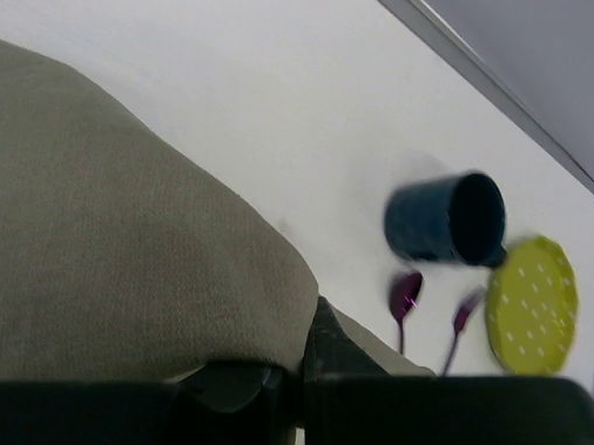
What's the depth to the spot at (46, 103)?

0.193 metres.

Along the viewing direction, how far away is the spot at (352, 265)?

0.433 metres.

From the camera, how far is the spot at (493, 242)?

0.429 metres.

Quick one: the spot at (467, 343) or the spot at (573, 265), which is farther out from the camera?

The spot at (573, 265).

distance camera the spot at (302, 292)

0.114 metres.

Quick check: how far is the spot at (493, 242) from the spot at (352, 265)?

0.137 metres.

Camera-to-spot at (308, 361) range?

0.092 metres.

